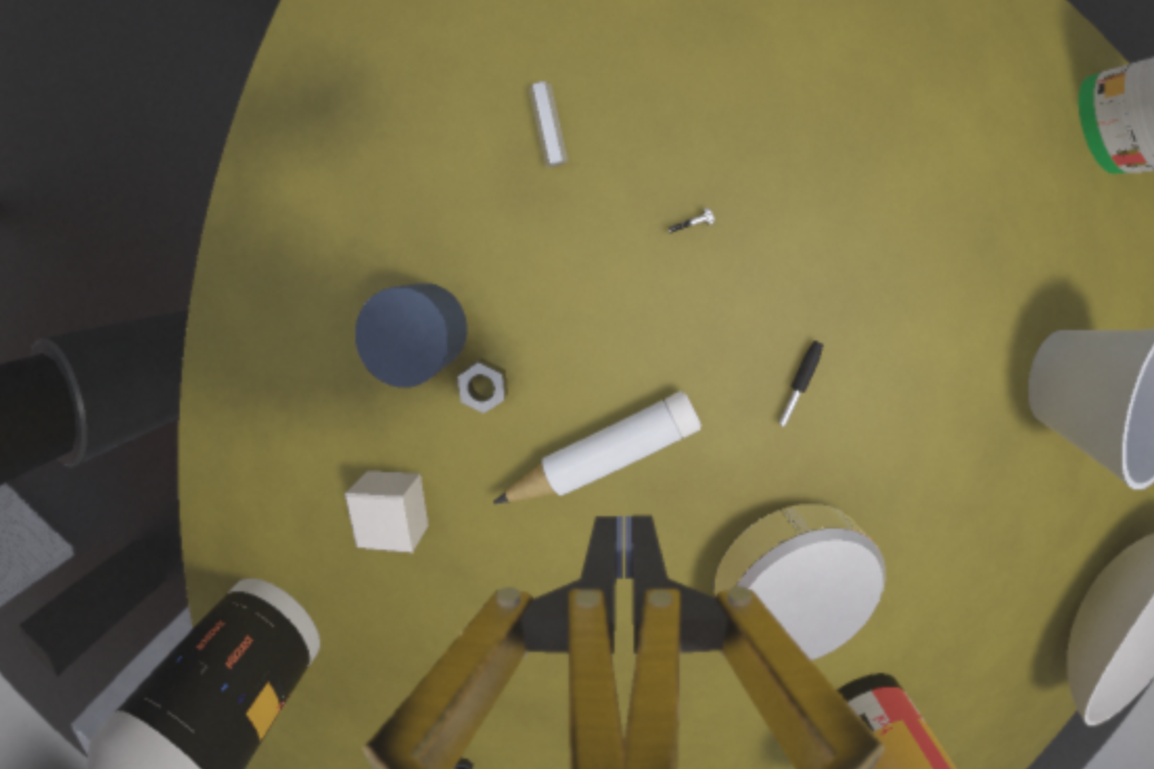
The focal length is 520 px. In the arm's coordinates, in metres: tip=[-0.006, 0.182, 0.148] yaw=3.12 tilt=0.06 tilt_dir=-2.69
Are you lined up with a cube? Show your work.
Cube: at (387, 510)
Going straight down, the gripper lands at: (610, 412)
Error right in the picture ≈ -0.099 m
Error up in the picture ≈ -0.037 m
Picture right, in the arm's axes = (cos(yaw), sin(yaw)) = (cos(3.12), sin(3.12)) = (-1.000, 0.022)
Picture up, in the arm's axes = (-sin(yaw), cos(yaw)) = (-0.022, -1.000)
Move = error right * picture right + error up * picture up = -0.099 * (-1.000, 0.022) + (-0.037) * (-0.022, -1.000) = (0.100, 0.035) m
Target = tip + move = (-0.006, 0.182) + (0.100, 0.035) = (0.094, 0.217) m
Distance to move = sqrt(0.100^2 + 0.035^2) = 0.106 m
Lined up (within 0.02 m)? 0.106 >= 0.02, so no
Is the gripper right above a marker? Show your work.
Marker: at (607, 450)
Going straight down, the gripper lands at: (610, 412)
Error right in the picture ≈ -0.002 m
Error up in the picture ≈ -0.011 m
Picture right, in the arm's axes = (cos(yaw), sin(yaw)) = (cos(3.12), sin(3.12)) = (-1.000, 0.022)
Picture up, in the arm's axes = (-sin(yaw), cos(yaw)) = (-0.022, -1.000)
Move = error right * picture right + error up * picture up = -0.002 * (-1.000, 0.022) + (-0.011) * (-0.022, -1.000) = (0.002, 0.011) m
Target = tip + move = (-0.006, 0.182) + (0.002, 0.011) = (-0.004, 0.193) m
Distance to move = sqrt(0.002^2 + 0.011^2) = 0.011 m
Lined up (within 0.02 m)? 0.011 < 0.02, so yes
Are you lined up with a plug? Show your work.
Plug: at (801, 379)
Going straight down, the gripper lands at: (610, 412)
Error right in the picture ≈ 0.087 m
Error up in the picture ≈ 0.014 m
Picture right, in the arm's axes = (cos(yaw), sin(yaw)) = (cos(3.12), sin(3.12)) = (-1.000, 0.022)
Picture up, in the arm's axes = (-sin(yaw), cos(yaw)) = (-0.022, -1.000)
Move = error right * picture right + error up * picture up = 0.087 * (-1.000, 0.022) + 0.014 * (-0.022, -1.000) = (-0.087, -0.012) m
Target = tip + move = (-0.006, 0.182) + (-0.087, -0.012) = (-0.093, 0.170) m
Distance to move = sqrt((-0.087)^2 + (-0.012)^2) = 0.088 m
Lined up (within 0.02 m)? 0.088 >= 0.02, so no
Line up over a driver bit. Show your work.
Driver bit: at (548, 124)
Going straight down, the gripper lands at: (610, 412)
Error right in the picture ≈ -0.025 m
Error up in the picture ≈ 0.124 m
Picture right, in the arm's axes = (cos(yaw), sin(yaw)) = (cos(3.12), sin(3.12)) = (-1.000, 0.022)
Picture up, in the arm's axes = (-sin(yaw), cos(yaw)) = (-0.022, -1.000)
Move = error right * picture right + error up * picture up = -0.025 * (-1.000, 0.022) + 0.124 * (-0.022, -1.000) = (0.022, -0.125) m
Target = tip + move = (-0.006, 0.182) + (0.022, -0.125) = (0.016, 0.057) m
Distance to move = sqrt(0.022^2 + (-0.125)^2) = 0.127 m
Already lined up (within 0.02 m)? 0.127 >= 0.02, so no
